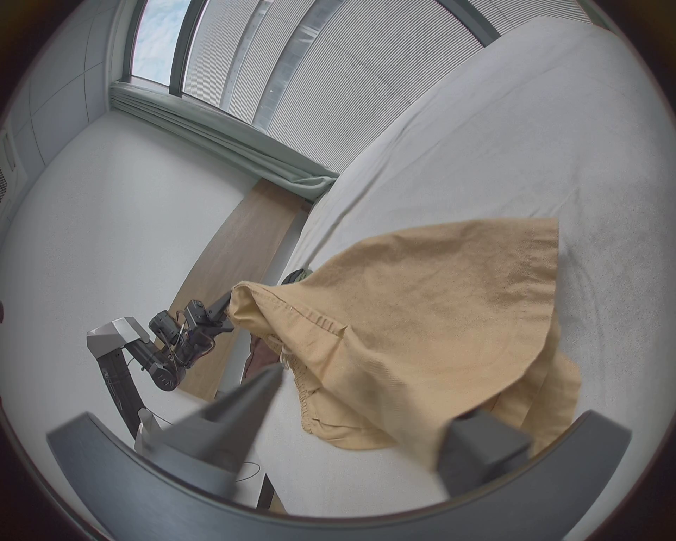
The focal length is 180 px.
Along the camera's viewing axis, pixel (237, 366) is 83 cm out.
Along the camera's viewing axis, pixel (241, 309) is 29 cm out.
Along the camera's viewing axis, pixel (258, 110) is 92 cm out.
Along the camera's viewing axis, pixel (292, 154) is 109 cm out.
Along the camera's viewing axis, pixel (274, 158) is 110 cm out.
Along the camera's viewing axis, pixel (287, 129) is 102 cm out.
